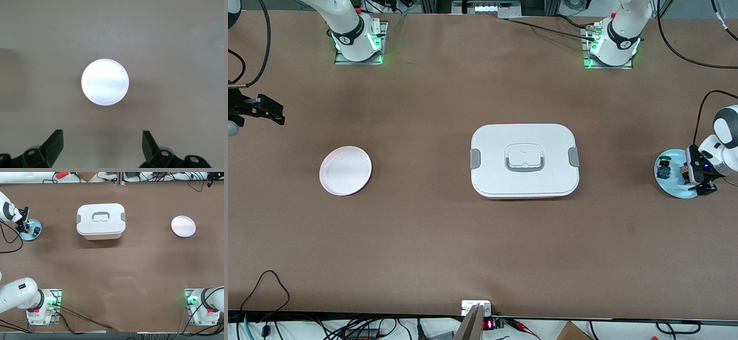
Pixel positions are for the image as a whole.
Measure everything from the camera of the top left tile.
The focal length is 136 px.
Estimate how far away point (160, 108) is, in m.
0.572
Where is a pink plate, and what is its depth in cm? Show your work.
Pixel: (105, 86)
Endpoints: (81, 82), (128, 82)
Apparent size = 128 - 81 = 47 px
True size ~ 18.8 cm
Distance = focal length * true size / apparent size = 136 * 18.8 / 47 = 54.4 cm
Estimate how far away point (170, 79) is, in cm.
54.9
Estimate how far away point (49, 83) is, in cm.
54.9
